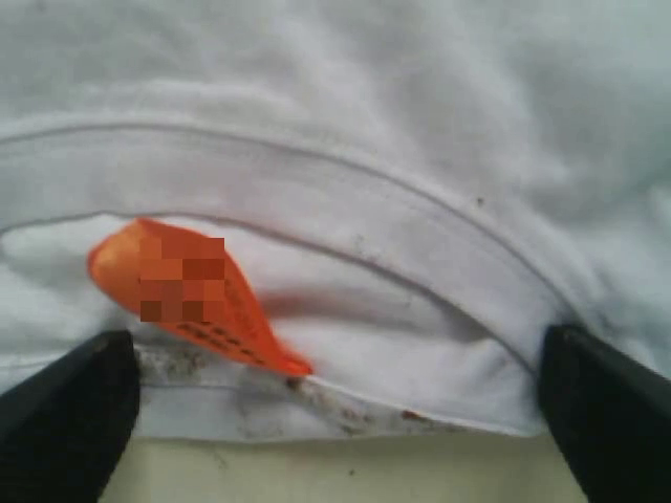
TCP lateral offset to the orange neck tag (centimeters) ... left: 3.0
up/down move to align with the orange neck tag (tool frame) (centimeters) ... up: 2.4
